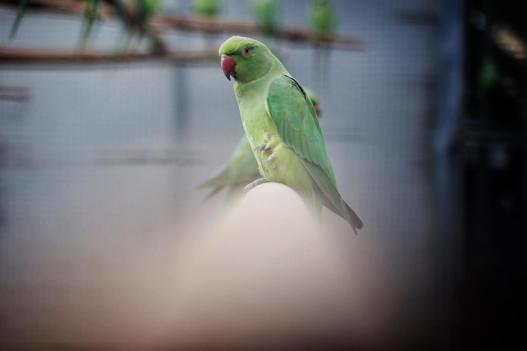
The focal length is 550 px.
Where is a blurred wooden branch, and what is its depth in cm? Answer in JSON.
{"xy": [253, 28], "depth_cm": 111.9}
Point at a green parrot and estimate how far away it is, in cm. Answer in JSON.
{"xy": [282, 126], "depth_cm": 51.3}
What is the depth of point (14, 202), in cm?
132.9
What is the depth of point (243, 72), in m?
0.498
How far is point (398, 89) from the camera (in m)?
1.360
